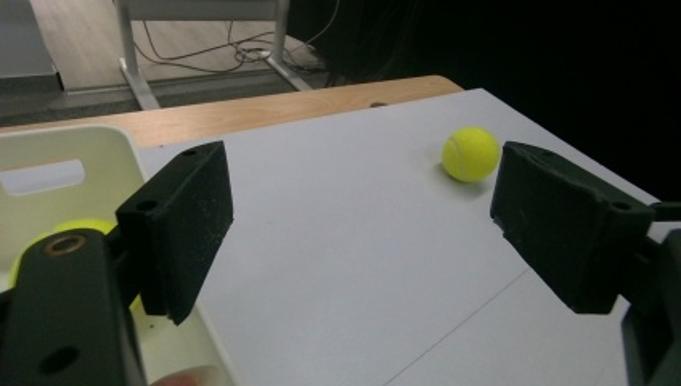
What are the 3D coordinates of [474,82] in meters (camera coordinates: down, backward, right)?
(-0.427, -1.345, 0.519)

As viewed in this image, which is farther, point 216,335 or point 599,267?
point 216,335

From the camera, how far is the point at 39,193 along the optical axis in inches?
8.84

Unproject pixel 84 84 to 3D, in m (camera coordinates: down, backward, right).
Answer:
(-0.490, -1.557, -1.155)

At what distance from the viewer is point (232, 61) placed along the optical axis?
2057mm

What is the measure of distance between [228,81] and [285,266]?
5.984 feet

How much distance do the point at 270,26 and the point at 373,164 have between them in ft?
8.478

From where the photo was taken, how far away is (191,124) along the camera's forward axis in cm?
43.1

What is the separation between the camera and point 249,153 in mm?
383

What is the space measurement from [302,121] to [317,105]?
3.69 inches

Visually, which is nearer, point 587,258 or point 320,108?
point 587,258

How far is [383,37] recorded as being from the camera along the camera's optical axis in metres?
1.735

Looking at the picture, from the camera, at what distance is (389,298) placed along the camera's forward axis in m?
0.286

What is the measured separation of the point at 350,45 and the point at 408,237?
183.9 centimetres

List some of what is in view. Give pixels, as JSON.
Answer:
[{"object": "ball", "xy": [82, 225]}]

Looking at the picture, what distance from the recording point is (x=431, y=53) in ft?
4.927

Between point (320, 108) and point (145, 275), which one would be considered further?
point (320, 108)

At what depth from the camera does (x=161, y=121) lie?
1.384 ft
